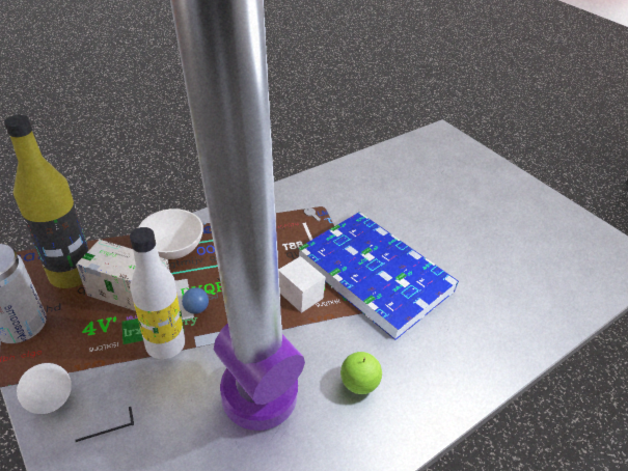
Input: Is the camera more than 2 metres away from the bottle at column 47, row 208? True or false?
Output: false
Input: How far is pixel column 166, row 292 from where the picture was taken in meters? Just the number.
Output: 0.717
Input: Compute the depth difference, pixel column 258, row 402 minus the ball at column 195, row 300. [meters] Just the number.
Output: -0.168
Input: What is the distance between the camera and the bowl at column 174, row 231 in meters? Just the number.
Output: 0.997
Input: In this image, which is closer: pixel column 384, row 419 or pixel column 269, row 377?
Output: pixel column 269, row 377
